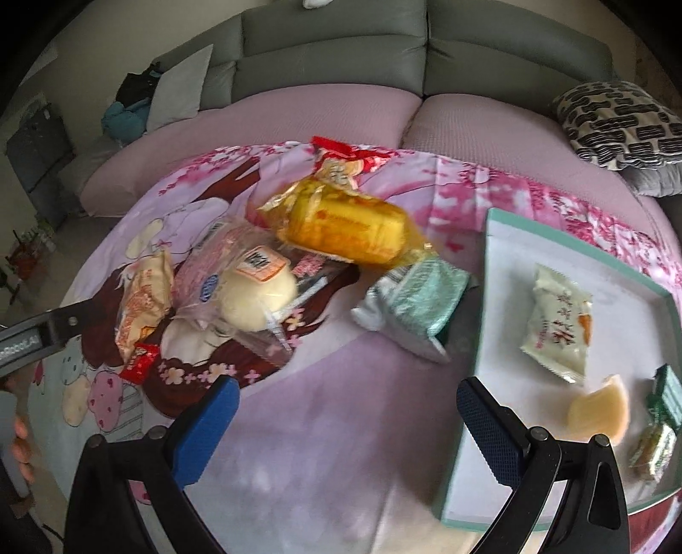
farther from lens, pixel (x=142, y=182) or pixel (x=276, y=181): pixel (x=142, y=182)
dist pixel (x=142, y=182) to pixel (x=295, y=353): 80.6 centimeters
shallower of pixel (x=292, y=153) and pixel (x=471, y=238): pixel (x=471, y=238)
